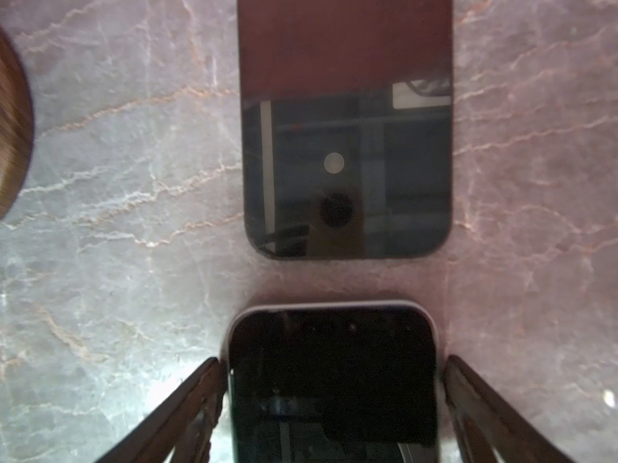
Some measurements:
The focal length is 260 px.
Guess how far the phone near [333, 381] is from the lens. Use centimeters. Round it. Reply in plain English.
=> I'd say 9 cm.
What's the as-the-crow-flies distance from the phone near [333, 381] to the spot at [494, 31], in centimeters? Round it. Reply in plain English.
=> They're about 13 cm apart.
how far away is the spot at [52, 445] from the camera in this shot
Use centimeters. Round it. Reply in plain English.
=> Roughly 11 cm from the viewpoint.
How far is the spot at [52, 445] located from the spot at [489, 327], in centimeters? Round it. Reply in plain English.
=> I get 17 cm.
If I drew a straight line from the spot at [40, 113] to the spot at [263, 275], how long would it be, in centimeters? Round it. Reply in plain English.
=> My estimate is 10 cm.
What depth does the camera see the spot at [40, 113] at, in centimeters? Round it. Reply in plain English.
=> It's roughly 10 cm from the lens.
